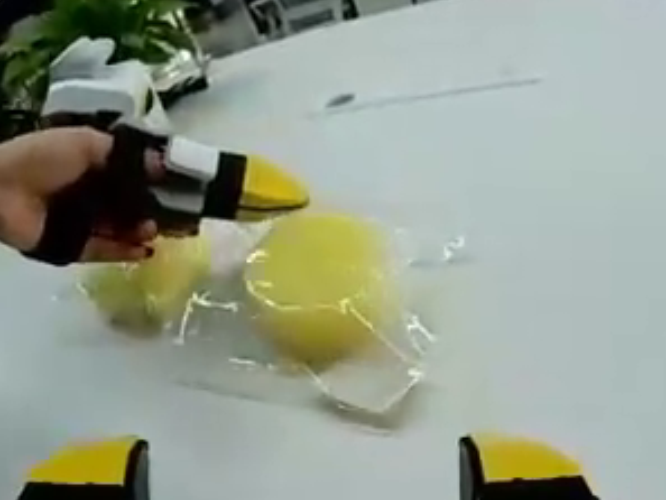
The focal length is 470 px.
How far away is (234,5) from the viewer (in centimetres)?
472.4

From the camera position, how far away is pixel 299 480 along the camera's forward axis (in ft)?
0.648

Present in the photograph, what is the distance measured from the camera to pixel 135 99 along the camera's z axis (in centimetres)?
27.9

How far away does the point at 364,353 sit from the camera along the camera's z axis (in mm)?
248

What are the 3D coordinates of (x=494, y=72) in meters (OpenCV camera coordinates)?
(0.189, -0.203, 0.498)

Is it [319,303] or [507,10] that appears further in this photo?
[507,10]

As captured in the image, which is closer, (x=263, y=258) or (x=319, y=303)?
(x=319, y=303)

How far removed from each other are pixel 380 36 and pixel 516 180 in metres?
0.612

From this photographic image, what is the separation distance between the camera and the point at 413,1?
2847 mm

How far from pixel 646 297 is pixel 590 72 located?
0.324 metres

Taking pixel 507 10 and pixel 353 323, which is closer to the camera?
pixel 353 323

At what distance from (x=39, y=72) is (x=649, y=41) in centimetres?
94.9

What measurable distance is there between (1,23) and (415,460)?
6470 millimetres

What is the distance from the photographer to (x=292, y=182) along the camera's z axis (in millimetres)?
305

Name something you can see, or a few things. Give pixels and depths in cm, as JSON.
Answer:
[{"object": "potted plant", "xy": [88, 21], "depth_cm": 65.7}]

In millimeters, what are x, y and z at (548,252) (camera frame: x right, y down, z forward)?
(126, 2, 258)

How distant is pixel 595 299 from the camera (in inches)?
8.59

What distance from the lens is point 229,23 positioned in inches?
186.77
